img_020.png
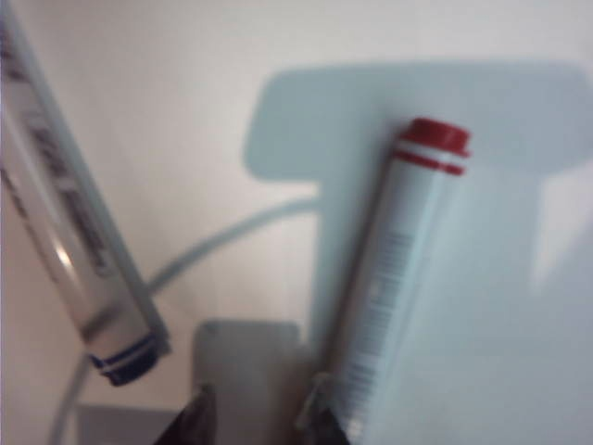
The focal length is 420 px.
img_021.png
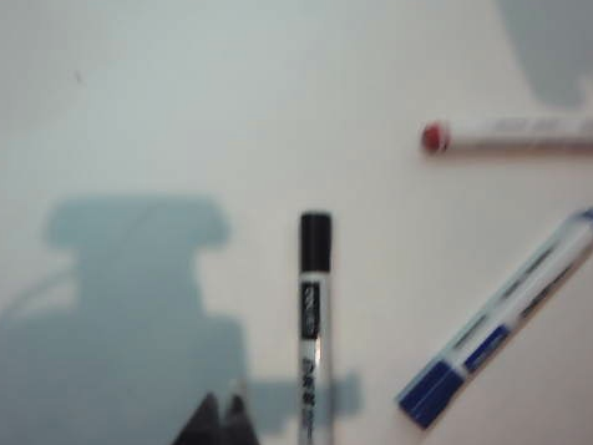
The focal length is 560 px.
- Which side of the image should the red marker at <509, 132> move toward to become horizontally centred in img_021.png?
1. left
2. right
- 1.
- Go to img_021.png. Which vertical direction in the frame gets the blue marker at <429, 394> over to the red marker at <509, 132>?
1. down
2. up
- 2.
